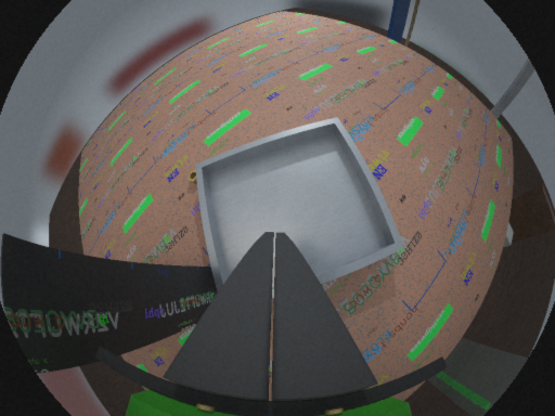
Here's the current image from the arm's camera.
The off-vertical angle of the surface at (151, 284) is 0 deg.
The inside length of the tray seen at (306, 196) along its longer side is 0.17 m.
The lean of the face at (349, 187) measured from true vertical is 90 deg.
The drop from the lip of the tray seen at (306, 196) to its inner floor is 0.02 m.
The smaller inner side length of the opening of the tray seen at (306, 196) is 0.15 m.
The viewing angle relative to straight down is 19 deg.
